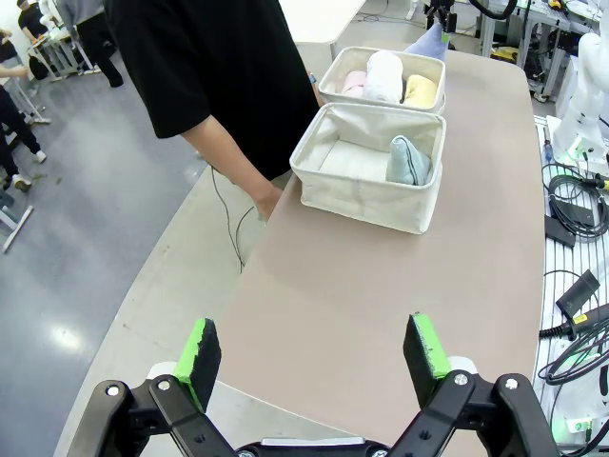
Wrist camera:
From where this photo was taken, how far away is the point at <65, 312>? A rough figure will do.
1.7 m
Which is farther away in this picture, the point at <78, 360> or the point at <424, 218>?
the point at <78, 360>
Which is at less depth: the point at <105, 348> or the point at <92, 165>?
the point at <105, 348>
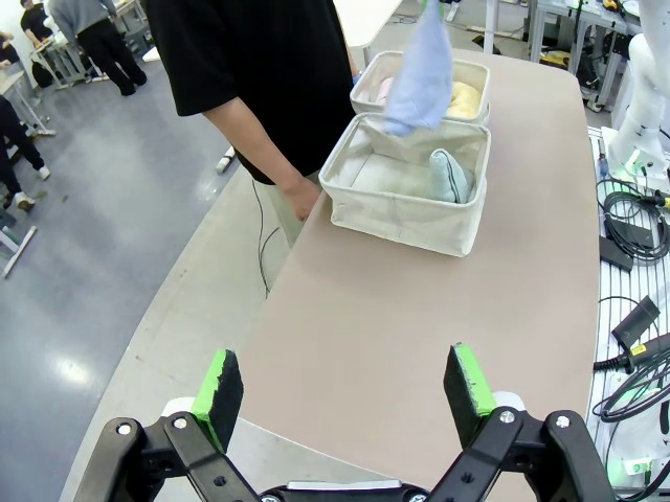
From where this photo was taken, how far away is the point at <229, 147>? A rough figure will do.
2.3 m
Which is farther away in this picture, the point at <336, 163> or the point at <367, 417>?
the point at <336, 163>
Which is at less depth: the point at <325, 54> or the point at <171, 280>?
the point at <325, 54>
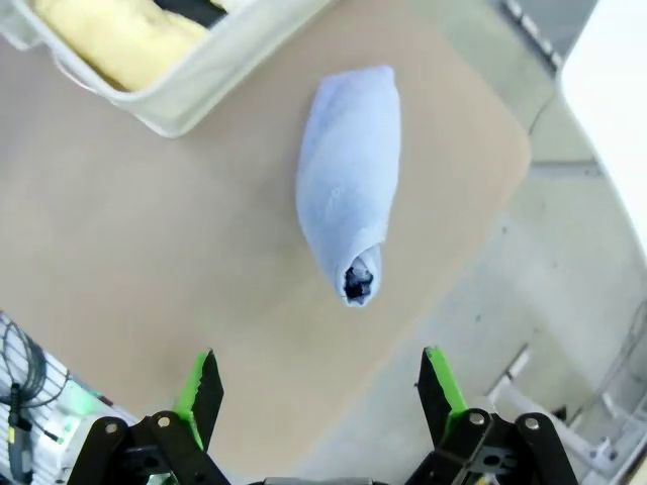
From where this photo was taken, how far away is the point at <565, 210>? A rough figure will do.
1.6 m
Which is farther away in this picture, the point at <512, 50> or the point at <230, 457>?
the point at <512, 50>
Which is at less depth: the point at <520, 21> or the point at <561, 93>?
the point at <561, 93>
